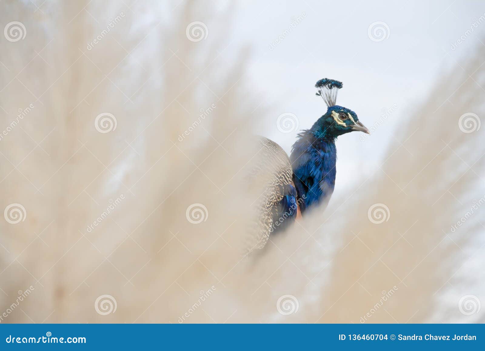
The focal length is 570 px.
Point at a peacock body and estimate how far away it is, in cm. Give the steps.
Location: (302, 167)
Edges: (250, 248), (342, 84)
Apparent span = √((342 − 250)² + (248 − 84)²) = 188 px
Real span ≈ 38.0 cm
Distance = focal length × real span / apparent span = 570 × 38.0 / 188 = 115.2 cm
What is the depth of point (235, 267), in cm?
64.1
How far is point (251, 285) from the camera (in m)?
0.648
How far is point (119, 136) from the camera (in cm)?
65.2
